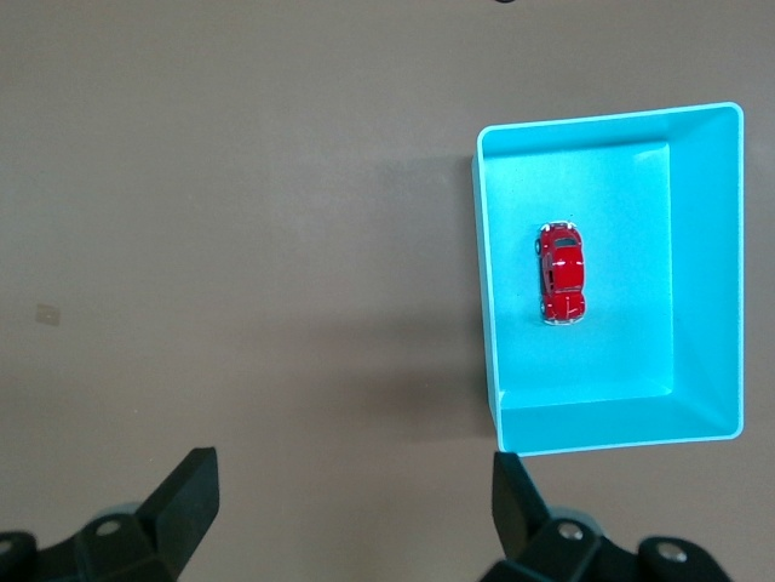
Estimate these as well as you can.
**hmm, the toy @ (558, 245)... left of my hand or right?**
right

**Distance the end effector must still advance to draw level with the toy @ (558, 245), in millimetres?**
348

